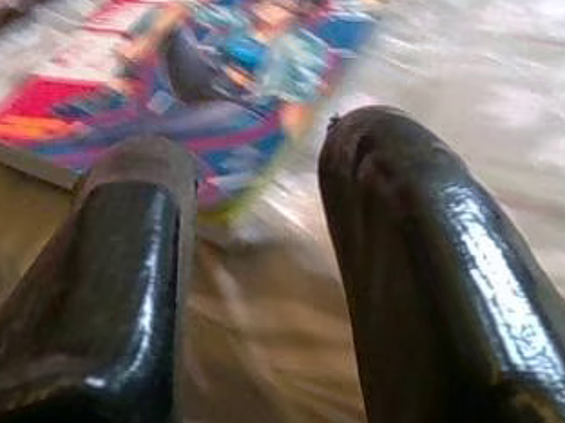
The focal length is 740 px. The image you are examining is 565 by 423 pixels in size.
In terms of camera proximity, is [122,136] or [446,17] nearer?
[122,136]

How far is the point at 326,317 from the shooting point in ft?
1.029

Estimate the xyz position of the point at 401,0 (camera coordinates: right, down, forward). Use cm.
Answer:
(7.2, -12.8, 45.2)

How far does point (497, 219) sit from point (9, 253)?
1.048 feet

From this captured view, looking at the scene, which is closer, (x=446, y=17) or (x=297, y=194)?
(x=297, y=194)

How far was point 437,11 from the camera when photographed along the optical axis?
0.448 meters

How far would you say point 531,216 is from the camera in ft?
1.111

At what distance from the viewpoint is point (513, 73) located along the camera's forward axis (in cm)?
41.1

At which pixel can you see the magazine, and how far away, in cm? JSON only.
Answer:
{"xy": [192, 71], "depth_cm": 38.1}

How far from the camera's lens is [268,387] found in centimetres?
31.9

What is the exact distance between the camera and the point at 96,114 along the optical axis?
1.171ft

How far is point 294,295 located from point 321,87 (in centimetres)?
11.6

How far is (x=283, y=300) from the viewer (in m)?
0.316

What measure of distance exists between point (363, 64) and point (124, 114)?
13.7cm

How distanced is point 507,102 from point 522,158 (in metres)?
0.043

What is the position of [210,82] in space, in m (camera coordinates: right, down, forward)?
(-0.037, -0.066, 0.375)

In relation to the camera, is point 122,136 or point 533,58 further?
point 533,58

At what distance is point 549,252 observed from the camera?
32.5 cm
